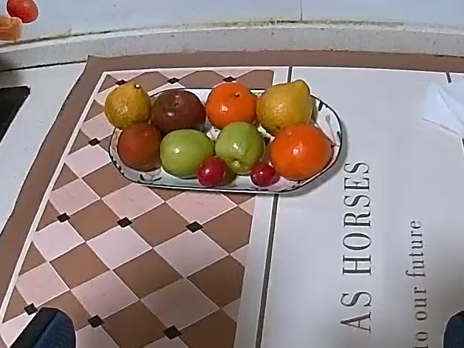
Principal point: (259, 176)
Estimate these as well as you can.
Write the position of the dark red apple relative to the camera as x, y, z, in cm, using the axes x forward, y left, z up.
51.3, 9.0, 8.4
